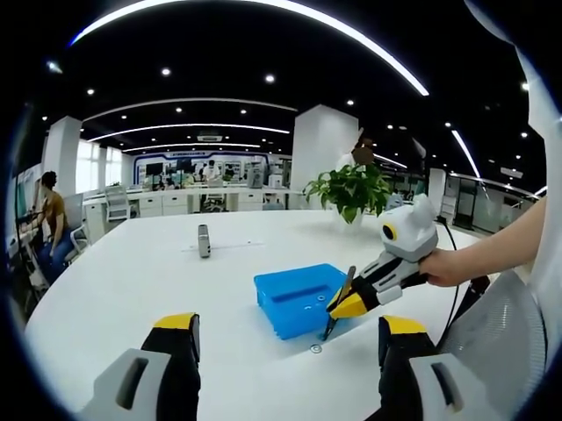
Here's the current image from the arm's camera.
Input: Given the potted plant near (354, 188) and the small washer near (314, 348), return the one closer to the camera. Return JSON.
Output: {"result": "small washer"}
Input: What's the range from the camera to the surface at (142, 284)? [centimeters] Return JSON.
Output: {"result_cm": 29.5}
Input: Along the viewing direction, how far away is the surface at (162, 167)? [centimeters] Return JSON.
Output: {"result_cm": 373.0}
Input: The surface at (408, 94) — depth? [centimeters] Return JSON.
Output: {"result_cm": 189.4}
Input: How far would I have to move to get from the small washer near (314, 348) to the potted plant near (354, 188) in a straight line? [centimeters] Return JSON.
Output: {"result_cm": 59.5}
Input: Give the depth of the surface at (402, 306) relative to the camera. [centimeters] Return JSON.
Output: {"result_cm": 30.7}
